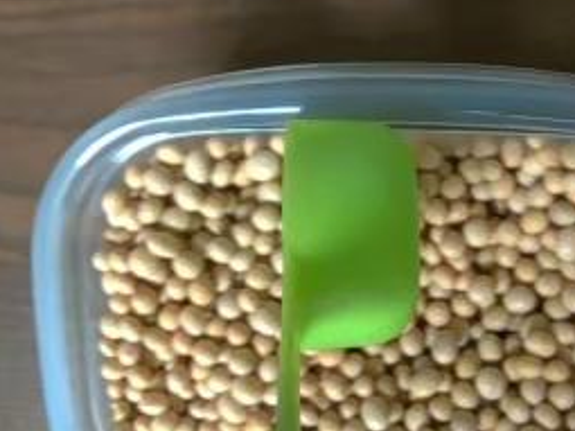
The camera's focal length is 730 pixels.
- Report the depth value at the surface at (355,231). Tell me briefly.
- Measured from the camera, the surface at (355,231) is 11.7 centimeters away.
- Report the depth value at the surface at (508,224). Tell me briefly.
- Measured from the camera, the surface at (508,224) is 17.1 centimeters away.
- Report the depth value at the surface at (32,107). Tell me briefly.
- Measured from the camera, the surface at (32,107) is 24.7 centimeters away.
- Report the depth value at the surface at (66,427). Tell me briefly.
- Measured from the camera, the surface at (66,427) is 17.7 centimeters away.
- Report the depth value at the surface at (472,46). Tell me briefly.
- Measured from the camera, the surface at (472,46) is 21.0 centimeters away.
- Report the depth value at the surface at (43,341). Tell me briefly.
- Measured from the camera, the surface at (43,341) is 17.4 centimeters away.
